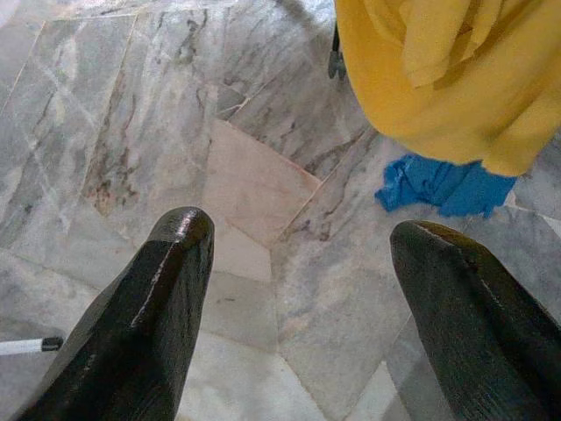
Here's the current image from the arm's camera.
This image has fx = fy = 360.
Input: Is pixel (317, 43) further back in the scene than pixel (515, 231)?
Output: yes
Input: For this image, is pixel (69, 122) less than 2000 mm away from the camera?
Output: yes
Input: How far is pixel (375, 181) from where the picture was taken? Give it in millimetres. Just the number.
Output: 776
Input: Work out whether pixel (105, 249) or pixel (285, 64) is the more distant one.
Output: pixel (285, 64)
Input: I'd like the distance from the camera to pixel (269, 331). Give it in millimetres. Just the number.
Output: 667
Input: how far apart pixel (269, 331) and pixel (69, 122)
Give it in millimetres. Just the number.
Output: 730
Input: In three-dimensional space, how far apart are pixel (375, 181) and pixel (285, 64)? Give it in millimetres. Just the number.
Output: 409
